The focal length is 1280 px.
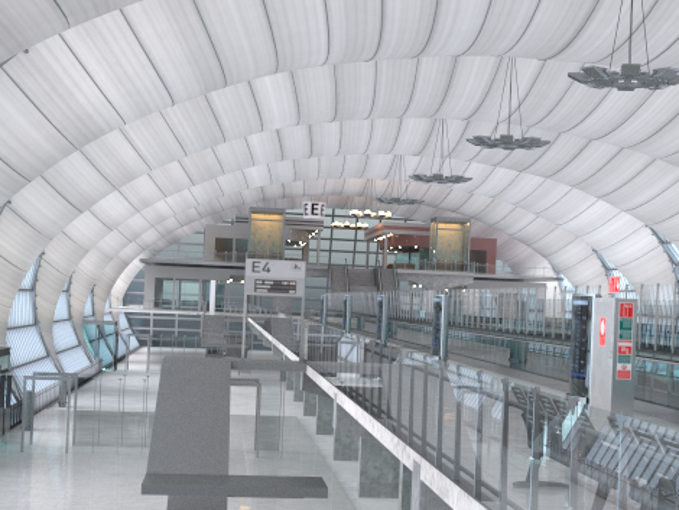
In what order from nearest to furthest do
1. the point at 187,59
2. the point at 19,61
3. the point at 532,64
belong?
the point at 19,61, the point at 187,59, the point at 532,64

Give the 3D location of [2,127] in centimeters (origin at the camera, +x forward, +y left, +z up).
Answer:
(4517, 1163, 438)

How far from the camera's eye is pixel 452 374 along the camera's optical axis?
11878mm

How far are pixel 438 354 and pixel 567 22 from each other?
19146mm

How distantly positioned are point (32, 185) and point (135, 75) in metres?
18.8

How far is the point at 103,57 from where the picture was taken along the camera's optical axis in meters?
44.6

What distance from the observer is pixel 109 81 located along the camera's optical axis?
150 ft

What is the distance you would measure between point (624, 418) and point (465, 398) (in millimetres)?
4471

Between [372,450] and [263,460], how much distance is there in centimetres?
947

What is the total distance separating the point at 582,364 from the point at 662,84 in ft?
79.5

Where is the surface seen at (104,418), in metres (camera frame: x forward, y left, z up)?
(52.18, 9.46, -6.61)

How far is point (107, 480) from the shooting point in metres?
44.9

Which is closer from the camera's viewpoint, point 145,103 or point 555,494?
point 555,494

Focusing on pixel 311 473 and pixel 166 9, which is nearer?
pixel 166 9

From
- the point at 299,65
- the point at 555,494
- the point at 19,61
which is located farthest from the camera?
the point at 299,65

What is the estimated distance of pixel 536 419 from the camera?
8.66m

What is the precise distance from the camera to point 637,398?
68.5ft

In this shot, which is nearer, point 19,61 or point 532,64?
point 19,61

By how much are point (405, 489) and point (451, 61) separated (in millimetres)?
33539

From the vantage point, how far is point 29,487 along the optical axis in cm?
4266

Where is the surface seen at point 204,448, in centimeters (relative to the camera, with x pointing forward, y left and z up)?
(2749, 288, -415)

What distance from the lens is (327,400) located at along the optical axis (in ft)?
208

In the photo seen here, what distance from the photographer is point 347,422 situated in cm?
2356
